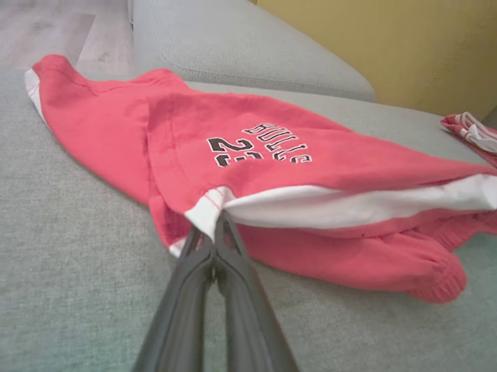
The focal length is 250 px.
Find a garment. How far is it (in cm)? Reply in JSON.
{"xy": [244, 171], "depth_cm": 14.2}
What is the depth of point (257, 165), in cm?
14.6
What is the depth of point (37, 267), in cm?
11.3
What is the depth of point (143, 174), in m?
0.151
